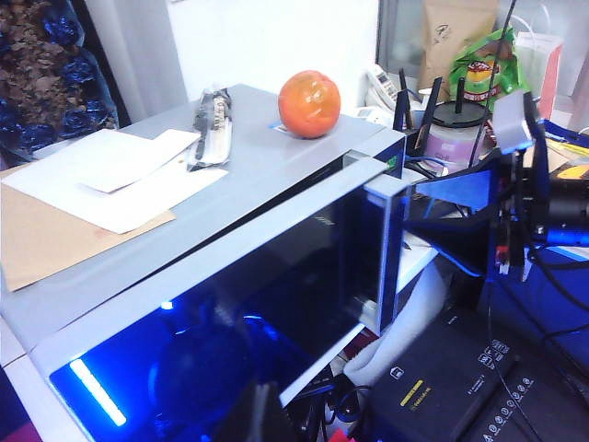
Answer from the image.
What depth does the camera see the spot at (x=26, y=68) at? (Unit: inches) Around 25.1in.
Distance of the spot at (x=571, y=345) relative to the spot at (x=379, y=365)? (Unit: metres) Straight line: 0.358m.
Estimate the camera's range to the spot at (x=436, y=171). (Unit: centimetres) Maybe 89.8cm.
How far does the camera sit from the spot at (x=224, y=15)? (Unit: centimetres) Estimated at 76.5cm.
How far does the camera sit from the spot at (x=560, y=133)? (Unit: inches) The camera is 35.3in from the spot at (x=560, y=133).
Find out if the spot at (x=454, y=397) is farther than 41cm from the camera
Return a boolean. true
